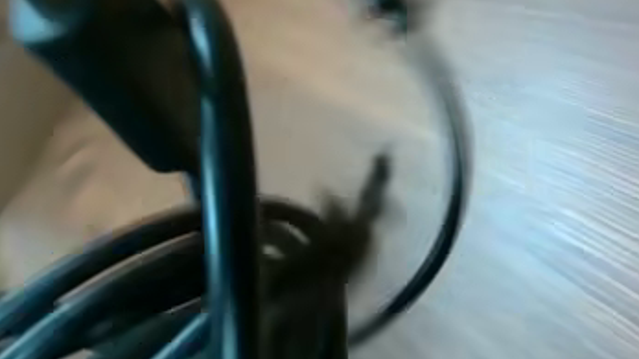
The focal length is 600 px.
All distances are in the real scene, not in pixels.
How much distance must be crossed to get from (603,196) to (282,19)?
0.332 m

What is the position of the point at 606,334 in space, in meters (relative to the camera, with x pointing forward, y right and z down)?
(0.250, 0.117, 0.063)

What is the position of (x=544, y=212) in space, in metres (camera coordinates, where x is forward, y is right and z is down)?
(0.289, 0.106, 0.016)

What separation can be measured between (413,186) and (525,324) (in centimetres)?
10.4

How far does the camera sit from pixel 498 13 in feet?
1.172

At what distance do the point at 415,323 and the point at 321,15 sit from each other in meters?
0.272

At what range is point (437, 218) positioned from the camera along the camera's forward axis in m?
0.329

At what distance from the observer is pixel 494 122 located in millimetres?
328

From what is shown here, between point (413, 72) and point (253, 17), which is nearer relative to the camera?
point (413, 72)

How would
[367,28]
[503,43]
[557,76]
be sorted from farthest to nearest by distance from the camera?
1. [367,28]
2. [503,43]
3. [557,76]

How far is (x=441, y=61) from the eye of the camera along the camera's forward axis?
1.225 ft

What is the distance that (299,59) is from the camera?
480 millimetres

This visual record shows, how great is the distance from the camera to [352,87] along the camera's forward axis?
1.382ft

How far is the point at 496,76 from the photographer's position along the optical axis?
1.116 feet

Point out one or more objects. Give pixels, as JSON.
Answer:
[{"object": "black cables", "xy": [161, 339]}]

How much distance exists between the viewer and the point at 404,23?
16.17 inches

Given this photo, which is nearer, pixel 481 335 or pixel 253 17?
pixel 481 335

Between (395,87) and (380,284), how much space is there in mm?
131
